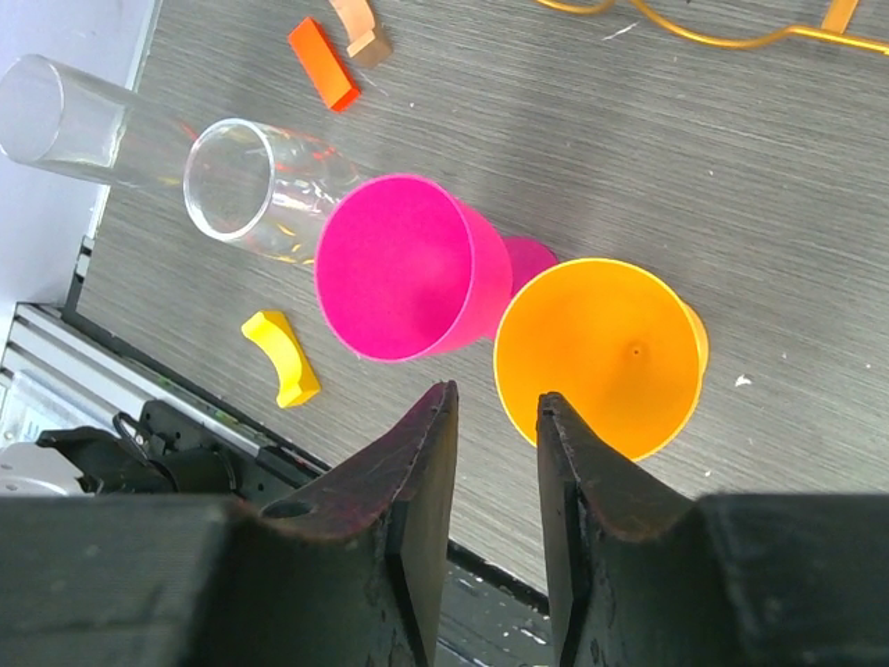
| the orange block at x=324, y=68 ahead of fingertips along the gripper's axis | 37.3 centimeters |
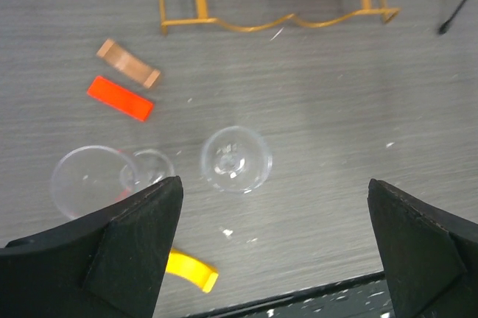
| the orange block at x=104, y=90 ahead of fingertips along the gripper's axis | 23.1 centimeters |
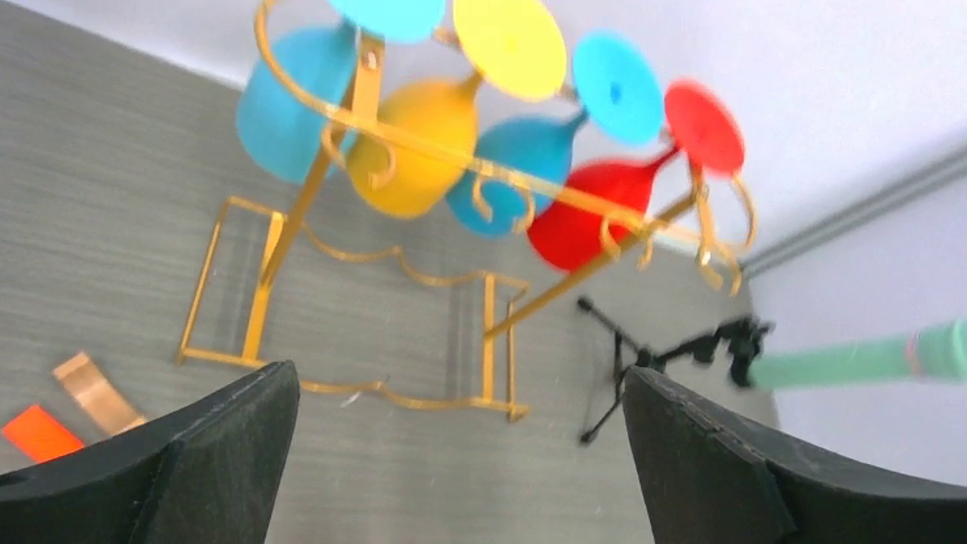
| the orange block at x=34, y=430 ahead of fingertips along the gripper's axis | 11.6 centimeters |
